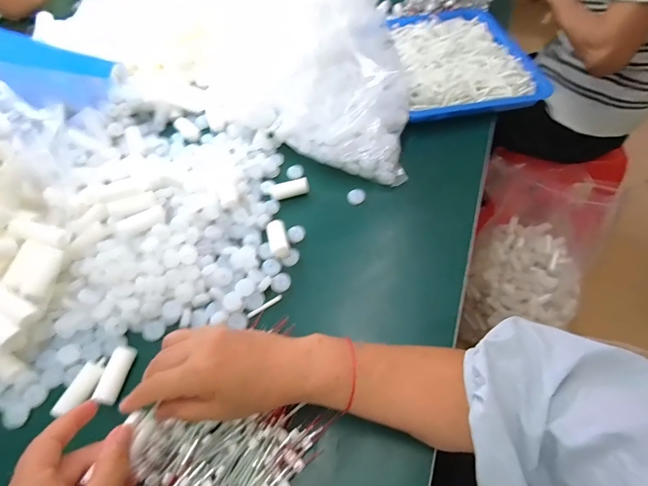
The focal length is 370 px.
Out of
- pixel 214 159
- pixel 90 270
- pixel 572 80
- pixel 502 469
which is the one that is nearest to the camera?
pixel 502 469

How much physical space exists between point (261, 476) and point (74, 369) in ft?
0.759

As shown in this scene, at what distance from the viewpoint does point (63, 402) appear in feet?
1.158

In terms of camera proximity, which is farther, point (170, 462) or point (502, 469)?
point (170, 462)

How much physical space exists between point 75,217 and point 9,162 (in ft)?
0.267

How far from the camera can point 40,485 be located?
229 mm

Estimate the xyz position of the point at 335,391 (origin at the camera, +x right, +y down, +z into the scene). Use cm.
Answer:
(0.9, 11.6, 28.7)

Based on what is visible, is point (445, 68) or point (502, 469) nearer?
point (502, 469)

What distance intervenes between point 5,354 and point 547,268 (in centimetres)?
101.5

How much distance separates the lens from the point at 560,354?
11.48 inches

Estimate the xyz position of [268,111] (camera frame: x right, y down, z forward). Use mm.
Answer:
(-83, -200, 562)

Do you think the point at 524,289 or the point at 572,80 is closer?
the point at 572,80

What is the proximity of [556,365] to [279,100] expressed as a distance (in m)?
0.485

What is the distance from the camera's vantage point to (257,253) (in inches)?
17.58

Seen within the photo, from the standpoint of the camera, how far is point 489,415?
10.23 inches

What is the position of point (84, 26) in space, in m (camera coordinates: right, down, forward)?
(-0.428, -0.389, 0.684)

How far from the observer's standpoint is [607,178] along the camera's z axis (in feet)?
2.820

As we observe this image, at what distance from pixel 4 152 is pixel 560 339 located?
58.3 cm

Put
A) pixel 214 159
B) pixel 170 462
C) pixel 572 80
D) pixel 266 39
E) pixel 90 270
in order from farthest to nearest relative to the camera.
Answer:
pixel 572 80 > pixel 266 39 > pixel 214 159 > pixel 90 270 > pixel 170 462

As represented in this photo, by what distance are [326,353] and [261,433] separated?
0.309 ft

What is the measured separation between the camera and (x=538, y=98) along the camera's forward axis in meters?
0.544

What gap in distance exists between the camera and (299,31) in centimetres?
55.8

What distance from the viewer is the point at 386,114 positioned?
51.6cm
